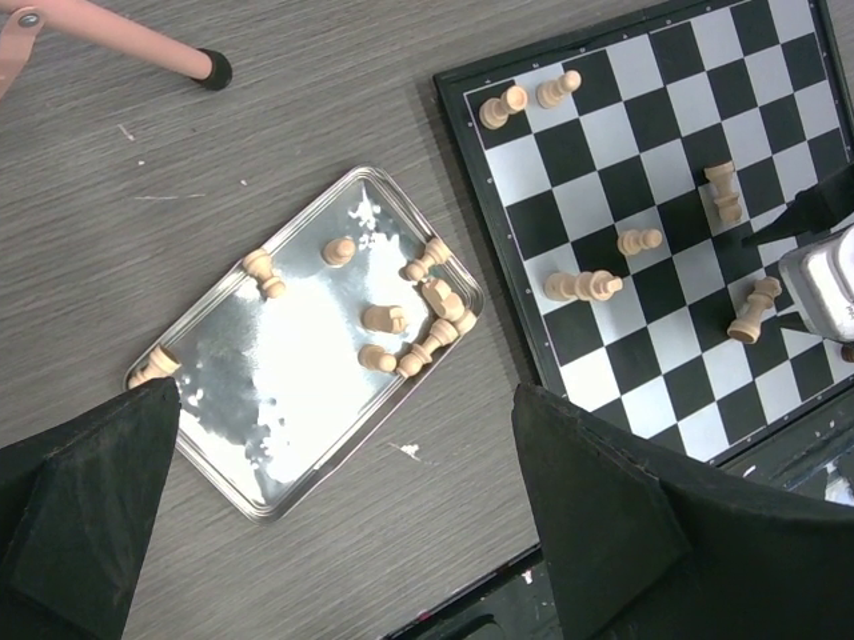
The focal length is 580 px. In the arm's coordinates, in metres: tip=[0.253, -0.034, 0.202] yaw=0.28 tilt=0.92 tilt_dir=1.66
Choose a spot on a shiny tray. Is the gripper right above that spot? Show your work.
Shiny tray: pixel (284, 406)
Spot straight below the gripper: (266, 359)
Error right in the image ~ 0.011 m
Error up in the image ~ -0.027 m
Image right, in the arm's axes = (cos(yaw), sin(yaw)) = (cos(0.28), sin(0.28)) = (0.961, 0.276)
Image up, in the arm's axes = (-sin(yaw), cos(yaw)) = (-0.276, 0.961)
Move = error right * image right + error up * image up = 0.011 * (0.961, 0.276) + (-0.027) * (-0.276, 0.961) = (0.018, -0.023) m
New position = tip + move = (0.253, -0.034) + (0.018, -0.023) = (0.271, -0.057) m
Length of the move = sqrt(0.018**2 + (-0.023)**2) = 0.029 m
Lined up (within 0.02 m)? 0.029 >= 0.02, so no
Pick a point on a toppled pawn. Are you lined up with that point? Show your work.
Toppled pawn: pixel (563, 86)
Spot straight below the gripper: (266, 359)
Error right in the image ~ 0.167 m
Error up in the image ~ 0.159 m
Image right, in the arm's axes = (cos(yaw), sin(yaw)) = (cos(0.28), sin(0.28)) = (0.961, 0.276)
Image up, in the arm's axes = (-sin(yaw), cos(yaw)) = (-0.276, 0.961)
Move = error right * image right + error up * image up = 0.167 * (0.961, 0.276) + 0.159 * (-0.276, 0.961) = (0.117, 0.199) m
New position = tip + move = (0.253, -0.034) + (0.117, 0.199) = (0.370, 0.165) m
Length of the move = sqrt(0.117**2 + 0.199**2) = 0.231 m
Lined up (within 0.02 m)? 0.231 >= 0.02, so no
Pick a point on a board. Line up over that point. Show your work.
Board: pixel (713, 80)
Spot straight below the gripper: (266, 359)
Error right in the image ~ 0.300 m
Error up in the image ~ 0.187 m
Image right, in the arm's axes = (cos(yaw), sin(yaw)) = (cos(0.28), sin(0.28)) = (0.961, 0.276)
Image up, in the arm's axes = (-sin(yaw), cos(yaw)) = (-0.276, 0.961)
Move = error right * image right + error up * image up = 0.300 * (0.961, 0.276) + 0.187 * (-0.276, 0.961) = (0.237, 0.263) m
New position = tip + move = (0.253, -0.034) + (0.237, 0.263) = (0.490, 0.229) m
Length of the move = sqrt(0.237**2 + 0.263**2) = 0.354 m
Already lined up (within 0.02 m)? 0.354 >= 0.02, so no
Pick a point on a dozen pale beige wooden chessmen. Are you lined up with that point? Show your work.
Dozen pale beige wooden chessmen: pixel (743, 330)
Spot straight below the gripper: (266, 359)
Error right in the image ~ 0.315 m
Error up in the image ~ 0.017 m
Image right, in the arm's axes = (cos(yaw), sin(yaw)) = (cos(0.28), sin(0.28)) = (0.961, 0.276)
Image up, in the arm's axes = (-sin(yaw), cos(yaw)) = (-0.276, 0.961)
Move = error right * image right + error up * image up = 0.315 * (0.961, 0.276) + 0.017 * (-0.276, 0.961) = (0.298, 0.103) m
New position = tip + move = (0.253, -0.034) + (0.298, 0.103) = (0.551, 0.069) m
Length of the move = sqrt(0.298**2 + 0.103**2) = 0.315 m
Lined up (within 0.02 m)? 0.315 >= 0.02, so no
